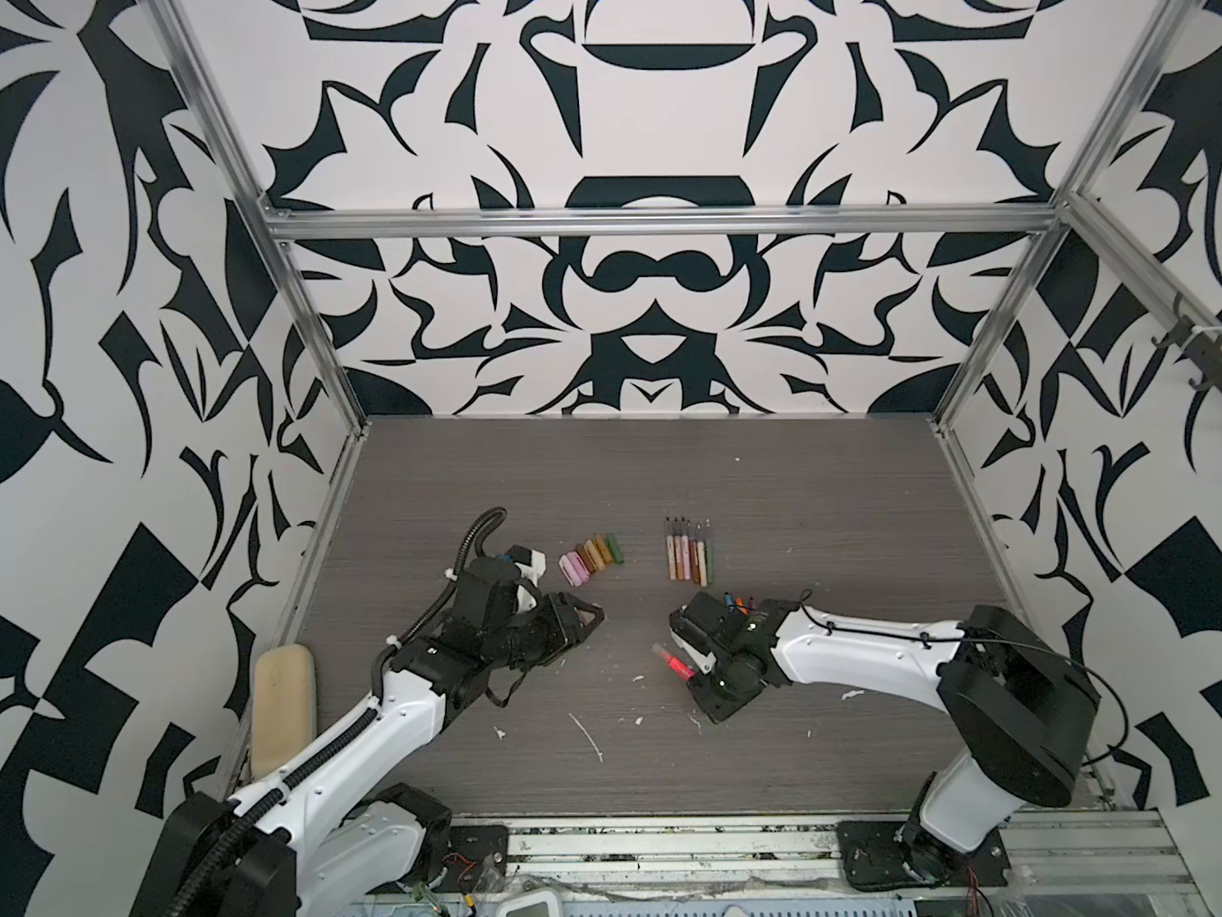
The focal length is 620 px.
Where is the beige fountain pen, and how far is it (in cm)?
(669, 546), 103.6 cm
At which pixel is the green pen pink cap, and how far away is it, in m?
(710, 555), 1.025 m
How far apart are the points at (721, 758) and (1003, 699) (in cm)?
45.2
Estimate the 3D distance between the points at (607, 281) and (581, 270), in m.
0.046
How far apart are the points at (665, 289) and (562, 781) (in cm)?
77.9
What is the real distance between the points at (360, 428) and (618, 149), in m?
0.738
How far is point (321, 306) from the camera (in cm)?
107.6
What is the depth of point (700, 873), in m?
0.743
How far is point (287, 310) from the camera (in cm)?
104.3
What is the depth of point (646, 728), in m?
0.857
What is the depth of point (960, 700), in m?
0.456
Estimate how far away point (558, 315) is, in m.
1.106
